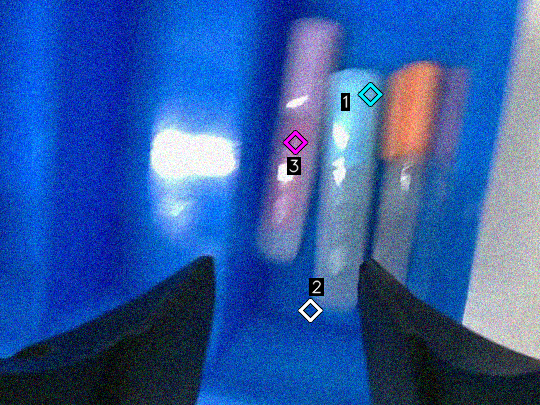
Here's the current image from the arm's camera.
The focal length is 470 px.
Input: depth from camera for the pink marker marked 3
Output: The photo places the pink marker marked 3 at a depth of 21.8 cm.
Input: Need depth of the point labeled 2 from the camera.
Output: Along the camera's viewing axis, the point labeled 2 is 24.7 cm out.
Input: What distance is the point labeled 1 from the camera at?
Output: The point labeled 1 is at a depth of 20.8 cm.
